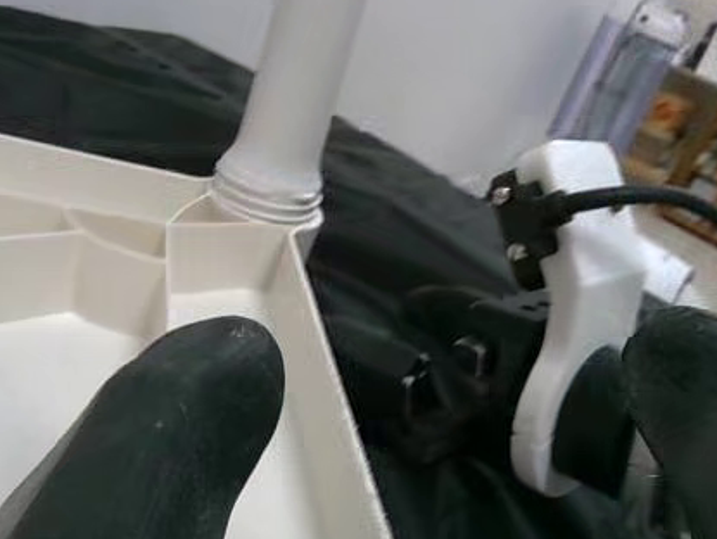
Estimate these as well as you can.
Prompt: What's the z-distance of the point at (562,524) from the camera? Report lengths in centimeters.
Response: 25 centimeters

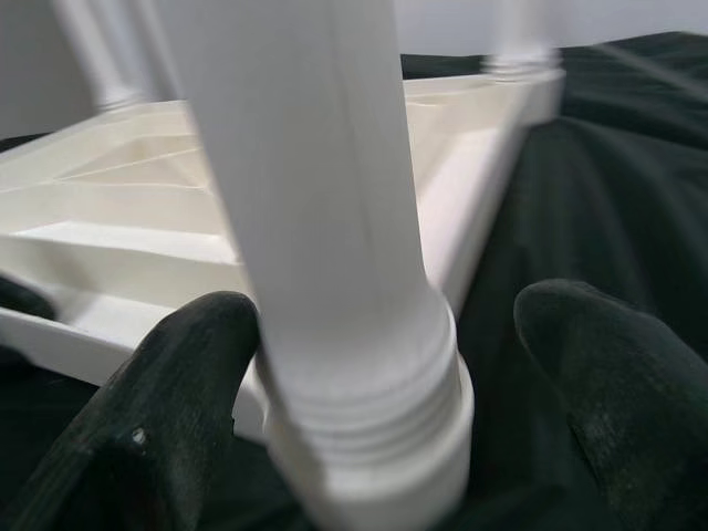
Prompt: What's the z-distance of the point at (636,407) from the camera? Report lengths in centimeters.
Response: 7 centimeters

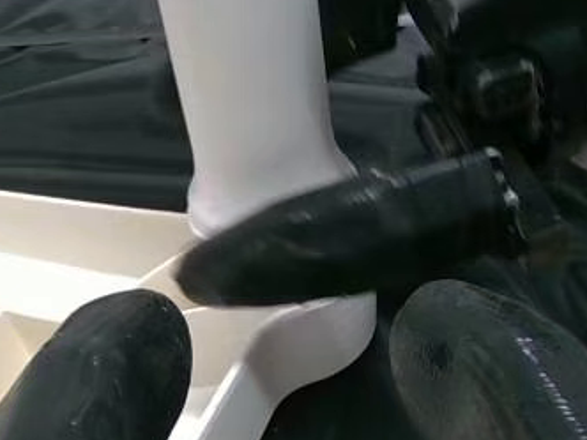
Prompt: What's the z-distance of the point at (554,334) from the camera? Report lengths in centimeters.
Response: 7 centimeters

